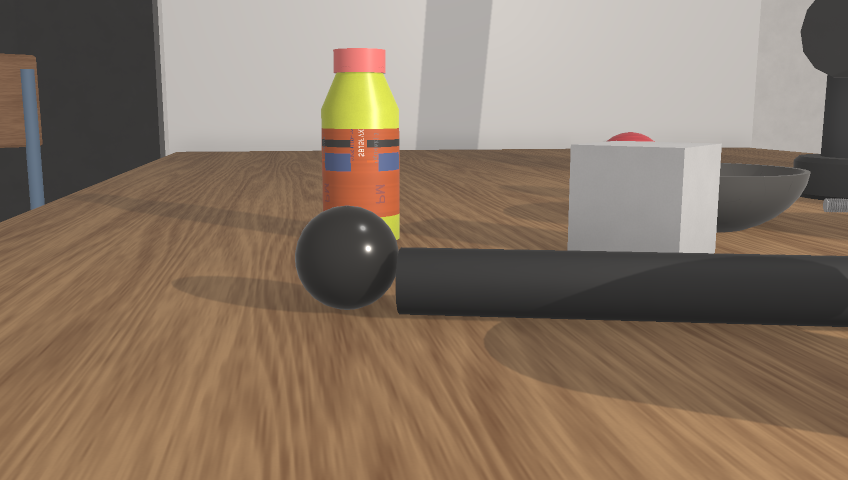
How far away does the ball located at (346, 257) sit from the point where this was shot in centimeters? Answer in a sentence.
The ball located at (346, 257) is at a depth of 28.6 centimetres.
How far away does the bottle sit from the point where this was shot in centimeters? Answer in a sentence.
The bottle is at a depth of 44.3 centimetres.
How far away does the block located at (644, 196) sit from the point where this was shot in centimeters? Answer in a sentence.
The block located at (644, 196) is at a depth of 38.6 centimetres.
